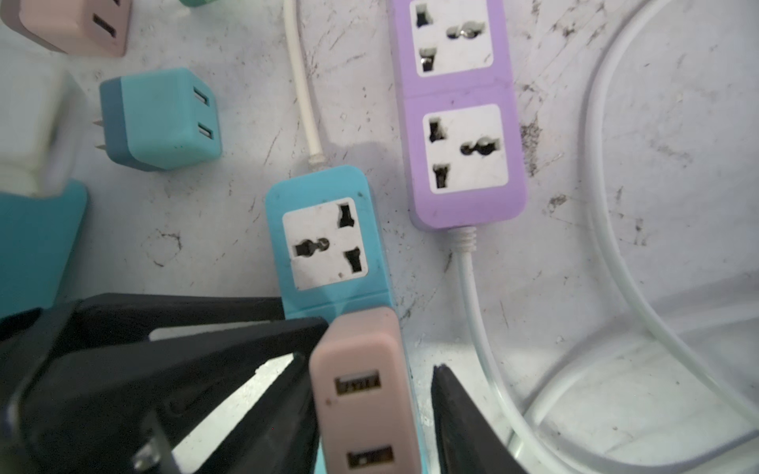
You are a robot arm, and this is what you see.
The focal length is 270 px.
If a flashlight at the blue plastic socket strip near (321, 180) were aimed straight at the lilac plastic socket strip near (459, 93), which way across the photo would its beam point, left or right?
right
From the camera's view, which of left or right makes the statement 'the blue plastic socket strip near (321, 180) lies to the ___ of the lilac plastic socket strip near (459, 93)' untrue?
right
